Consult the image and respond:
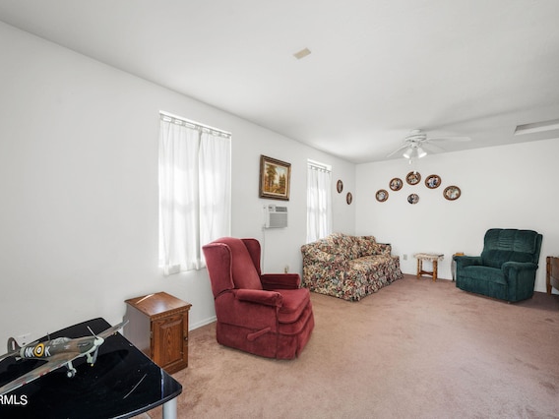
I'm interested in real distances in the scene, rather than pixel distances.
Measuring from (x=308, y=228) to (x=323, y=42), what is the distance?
3.34 meters

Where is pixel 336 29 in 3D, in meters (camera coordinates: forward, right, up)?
(1.91, 0.40, 1.29)

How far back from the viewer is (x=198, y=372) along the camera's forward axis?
2.17m

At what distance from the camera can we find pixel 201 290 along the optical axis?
306 centimetres

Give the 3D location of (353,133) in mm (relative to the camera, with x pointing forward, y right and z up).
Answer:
(4234, 1178, 1216)

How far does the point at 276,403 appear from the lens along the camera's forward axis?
6.01ft

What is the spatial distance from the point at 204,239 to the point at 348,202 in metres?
4.23

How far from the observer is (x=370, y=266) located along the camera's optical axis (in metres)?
4.50

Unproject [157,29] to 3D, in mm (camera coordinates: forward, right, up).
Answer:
(1880, -883, 1309)

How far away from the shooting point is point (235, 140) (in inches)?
138

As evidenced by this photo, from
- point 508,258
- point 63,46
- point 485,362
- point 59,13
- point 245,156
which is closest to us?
point 59,13

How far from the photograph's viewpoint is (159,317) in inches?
81.5

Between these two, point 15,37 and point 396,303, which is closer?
point 15,37

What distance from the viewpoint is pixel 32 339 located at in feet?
6.20

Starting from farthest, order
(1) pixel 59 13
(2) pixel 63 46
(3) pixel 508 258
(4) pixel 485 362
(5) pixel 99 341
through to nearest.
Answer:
(3) pixel 508 258 → (4) pixel 485 362 → (2) pixel 63 46 → (1) pixel 59 13 → (5) pixel 99 341

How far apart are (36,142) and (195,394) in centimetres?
221

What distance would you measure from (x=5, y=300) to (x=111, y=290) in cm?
67

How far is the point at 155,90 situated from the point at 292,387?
2.97m

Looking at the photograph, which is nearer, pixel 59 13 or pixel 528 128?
pixel 59 13

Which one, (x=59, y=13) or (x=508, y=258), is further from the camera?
(x=508, y=258)

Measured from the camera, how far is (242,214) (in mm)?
3578

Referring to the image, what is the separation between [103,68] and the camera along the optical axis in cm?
228

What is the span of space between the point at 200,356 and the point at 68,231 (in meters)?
1.56
